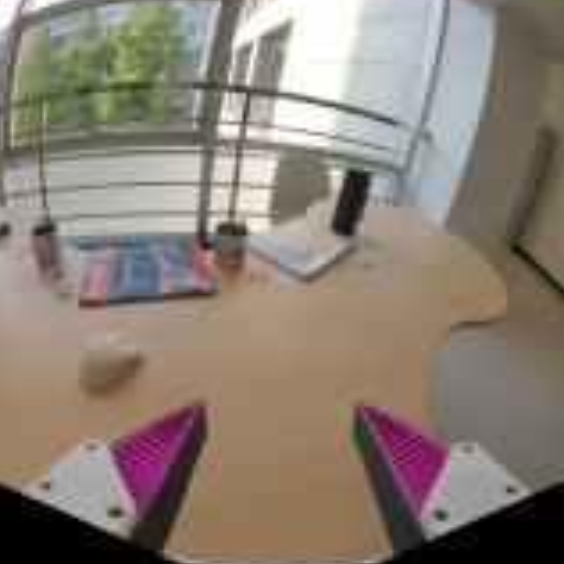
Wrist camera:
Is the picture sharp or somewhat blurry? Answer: Somewhat blurry
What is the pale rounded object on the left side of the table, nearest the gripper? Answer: A computer mouse
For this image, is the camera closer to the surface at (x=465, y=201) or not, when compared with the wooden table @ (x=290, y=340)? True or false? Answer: false
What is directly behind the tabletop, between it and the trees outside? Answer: A metal railing
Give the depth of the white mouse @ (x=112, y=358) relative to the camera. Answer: 0.393 m
